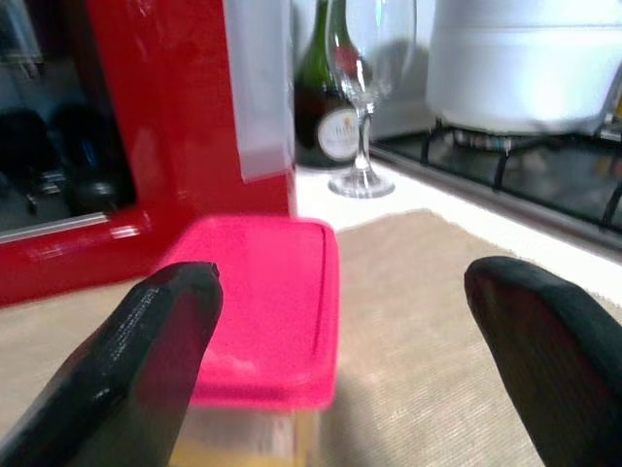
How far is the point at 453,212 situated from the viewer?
36.6 cm

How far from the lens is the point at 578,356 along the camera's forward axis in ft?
0.200

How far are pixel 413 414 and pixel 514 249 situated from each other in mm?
183

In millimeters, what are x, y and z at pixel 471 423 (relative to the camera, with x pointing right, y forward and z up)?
(67, 167, -79)

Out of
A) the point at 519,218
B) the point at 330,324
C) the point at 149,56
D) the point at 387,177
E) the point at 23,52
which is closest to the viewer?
the point at 330,324

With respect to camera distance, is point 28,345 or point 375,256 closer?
point 28,345

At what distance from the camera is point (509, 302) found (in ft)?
0.266

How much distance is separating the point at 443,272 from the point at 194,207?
176 mm

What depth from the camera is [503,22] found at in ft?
1.233

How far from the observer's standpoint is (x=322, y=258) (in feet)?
0.533

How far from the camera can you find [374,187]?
0.405m

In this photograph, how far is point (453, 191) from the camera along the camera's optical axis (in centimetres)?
41.4

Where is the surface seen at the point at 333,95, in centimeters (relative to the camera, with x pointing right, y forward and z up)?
(2.0, 42.0, 15.2)

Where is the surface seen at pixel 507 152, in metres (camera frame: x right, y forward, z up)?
(0.210, 0.425, 0.093)

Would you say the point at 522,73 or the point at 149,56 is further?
the point at 522,73

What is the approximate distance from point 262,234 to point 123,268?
4.98 inches

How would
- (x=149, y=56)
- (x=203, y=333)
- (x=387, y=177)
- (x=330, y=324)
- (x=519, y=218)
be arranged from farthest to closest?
(x=387, y=177) → (x=519, y=218) → (x=149, y=56) → (x=330, y=324) → (x=203, y=333)

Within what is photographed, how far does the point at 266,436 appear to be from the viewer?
0.539 feet

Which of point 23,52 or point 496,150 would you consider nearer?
point 23,52

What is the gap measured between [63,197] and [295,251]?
0.238 m

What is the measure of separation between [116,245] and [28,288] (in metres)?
0.054

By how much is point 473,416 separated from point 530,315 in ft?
0.389

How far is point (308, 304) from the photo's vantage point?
0.135 m
